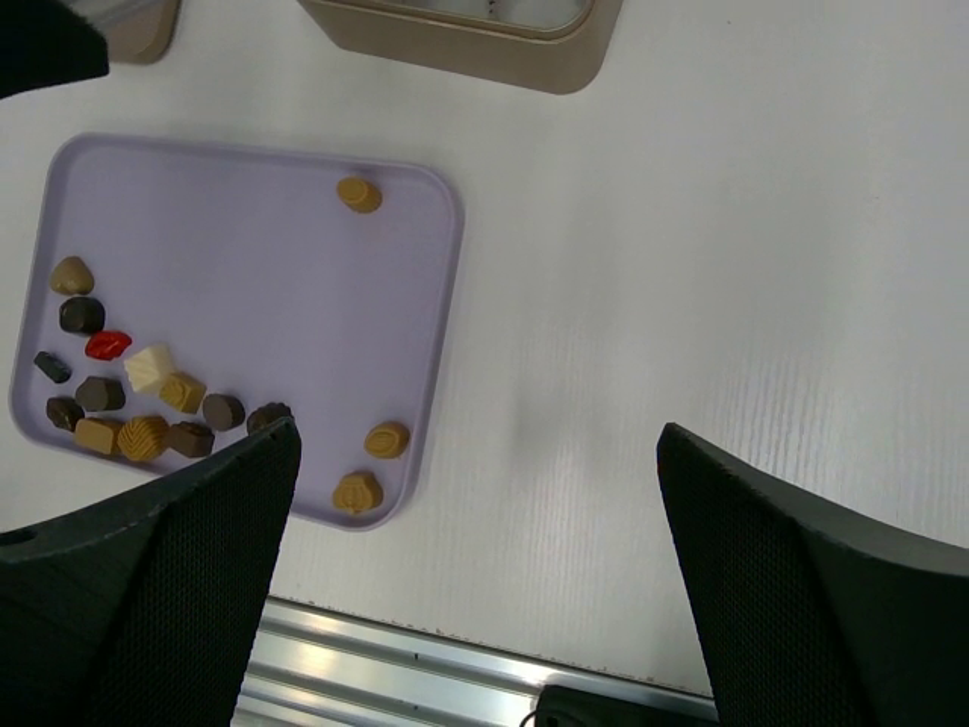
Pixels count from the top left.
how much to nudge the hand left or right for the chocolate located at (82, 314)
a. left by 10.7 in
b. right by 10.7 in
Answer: a
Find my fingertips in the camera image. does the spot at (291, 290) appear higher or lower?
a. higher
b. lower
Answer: a
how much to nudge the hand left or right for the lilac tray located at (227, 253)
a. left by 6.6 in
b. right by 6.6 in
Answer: a
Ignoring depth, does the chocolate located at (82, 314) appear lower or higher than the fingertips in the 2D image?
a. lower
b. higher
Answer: b
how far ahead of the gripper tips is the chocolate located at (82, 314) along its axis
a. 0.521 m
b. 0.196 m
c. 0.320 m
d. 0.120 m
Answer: b
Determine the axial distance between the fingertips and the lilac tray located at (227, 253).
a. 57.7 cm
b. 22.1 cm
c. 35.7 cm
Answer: b
